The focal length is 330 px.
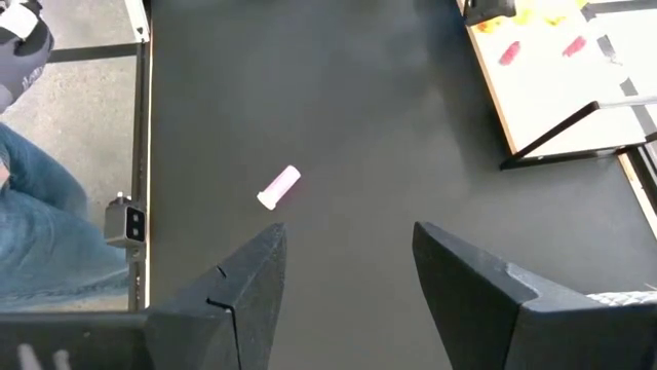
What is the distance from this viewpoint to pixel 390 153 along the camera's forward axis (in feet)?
1.633

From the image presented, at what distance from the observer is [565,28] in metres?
0.535

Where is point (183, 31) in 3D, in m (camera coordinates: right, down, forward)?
(-0.237, -0.251, 0.552)

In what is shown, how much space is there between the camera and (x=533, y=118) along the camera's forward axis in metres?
0.479

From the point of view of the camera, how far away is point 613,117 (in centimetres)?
48.5

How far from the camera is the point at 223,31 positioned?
55.7 centimetres

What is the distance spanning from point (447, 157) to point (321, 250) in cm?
23.2

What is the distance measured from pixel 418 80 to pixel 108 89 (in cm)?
141.7

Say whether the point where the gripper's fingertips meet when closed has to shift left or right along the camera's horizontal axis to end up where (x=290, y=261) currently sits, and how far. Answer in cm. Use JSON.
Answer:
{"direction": "left", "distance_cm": 5.8}

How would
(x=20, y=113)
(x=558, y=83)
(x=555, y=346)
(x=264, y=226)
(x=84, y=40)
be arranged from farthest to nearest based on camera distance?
(x=84, y=40) → (x=20, y=113) → (x=558, y=83) → (x=264, y=226) → (x=555, y=346)

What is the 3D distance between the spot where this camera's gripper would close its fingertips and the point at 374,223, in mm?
359

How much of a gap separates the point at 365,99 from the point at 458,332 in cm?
47.8

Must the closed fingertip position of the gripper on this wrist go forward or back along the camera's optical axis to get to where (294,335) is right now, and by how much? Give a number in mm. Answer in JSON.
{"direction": "forward", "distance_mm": 300}

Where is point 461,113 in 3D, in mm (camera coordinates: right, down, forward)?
(214, -109, 527)

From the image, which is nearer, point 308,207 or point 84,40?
point 308,207

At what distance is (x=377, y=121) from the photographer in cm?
51.4

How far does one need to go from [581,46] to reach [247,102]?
504 millimetres

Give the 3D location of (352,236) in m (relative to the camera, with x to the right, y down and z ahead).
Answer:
(0.036, 0.073, 0.454)

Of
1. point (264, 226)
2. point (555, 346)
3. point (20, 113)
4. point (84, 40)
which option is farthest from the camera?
point (84, 40)

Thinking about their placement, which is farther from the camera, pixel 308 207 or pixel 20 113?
pixel 20 113

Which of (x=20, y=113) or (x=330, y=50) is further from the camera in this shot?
(x=20, y=113)

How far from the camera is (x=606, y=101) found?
12.90 inches

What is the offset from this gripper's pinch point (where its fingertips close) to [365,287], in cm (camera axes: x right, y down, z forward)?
(4.1, 11.6, 32.4)

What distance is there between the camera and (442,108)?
0.528 meters

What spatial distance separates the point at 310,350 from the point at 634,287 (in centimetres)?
44.4

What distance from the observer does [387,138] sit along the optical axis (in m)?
0.506

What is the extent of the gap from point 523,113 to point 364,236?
291 mm
